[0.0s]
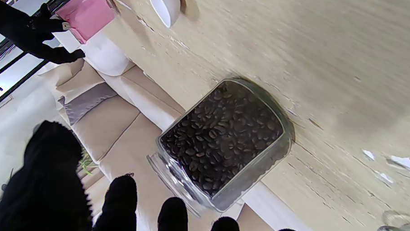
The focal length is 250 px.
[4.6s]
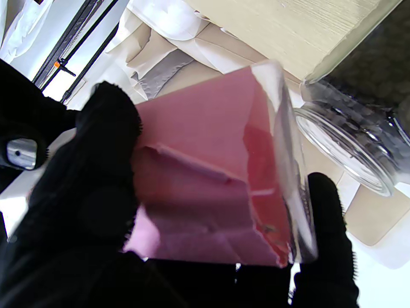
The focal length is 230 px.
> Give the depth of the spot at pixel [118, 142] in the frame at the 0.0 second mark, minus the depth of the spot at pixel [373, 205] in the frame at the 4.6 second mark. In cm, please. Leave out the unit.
29.0
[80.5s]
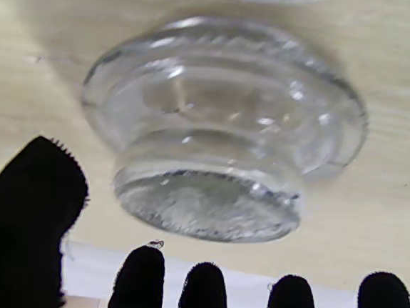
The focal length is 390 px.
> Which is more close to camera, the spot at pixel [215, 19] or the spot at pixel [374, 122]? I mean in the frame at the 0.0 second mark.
spot at pixel [374, 122]
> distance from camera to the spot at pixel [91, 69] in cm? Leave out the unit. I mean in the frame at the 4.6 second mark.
110.2
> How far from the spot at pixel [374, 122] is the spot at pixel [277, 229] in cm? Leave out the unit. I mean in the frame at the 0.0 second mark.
43.4
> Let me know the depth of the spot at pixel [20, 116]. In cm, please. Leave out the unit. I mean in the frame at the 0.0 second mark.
93.7
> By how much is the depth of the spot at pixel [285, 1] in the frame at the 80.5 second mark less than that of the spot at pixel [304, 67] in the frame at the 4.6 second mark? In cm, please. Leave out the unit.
40.6
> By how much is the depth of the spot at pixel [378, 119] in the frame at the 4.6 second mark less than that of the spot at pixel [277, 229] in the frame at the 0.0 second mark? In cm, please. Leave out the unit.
40.5
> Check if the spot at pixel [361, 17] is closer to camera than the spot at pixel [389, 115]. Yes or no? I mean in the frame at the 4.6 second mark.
No
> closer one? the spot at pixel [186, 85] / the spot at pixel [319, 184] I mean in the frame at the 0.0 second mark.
spot at pixel [319, 184]
